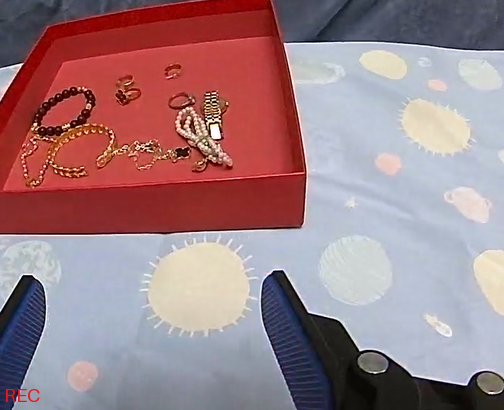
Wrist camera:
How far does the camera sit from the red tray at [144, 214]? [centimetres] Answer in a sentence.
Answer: The estimated depth of the red tray at [144, 214] from the camera is 26.1 centimeters.
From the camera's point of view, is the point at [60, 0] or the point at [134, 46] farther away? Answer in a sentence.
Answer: Between the point at [134, 46] and the point at [60, 0], the object deeper in the scene is the point at [60, 0].
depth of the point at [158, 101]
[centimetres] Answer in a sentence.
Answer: Measured from the camera, the point at [158, 101] is 36.6 centimeters away.
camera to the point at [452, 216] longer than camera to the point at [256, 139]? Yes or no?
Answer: No.
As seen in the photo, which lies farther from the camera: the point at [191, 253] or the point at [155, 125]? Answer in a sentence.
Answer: Of the point at [191, 253] and the point at [155, 125], the one sitting further away is the point at [155, 125].
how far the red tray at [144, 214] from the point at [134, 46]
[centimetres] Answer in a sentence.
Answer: The estimated distance from the point at [134, 46] to the red tray at [144, 214] is 23.8 centimeters.
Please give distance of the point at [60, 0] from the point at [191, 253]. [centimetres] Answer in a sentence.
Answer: A string stretched from the point at [60, 0] to the point at [191, 253] would measure 74.6 centimeters.
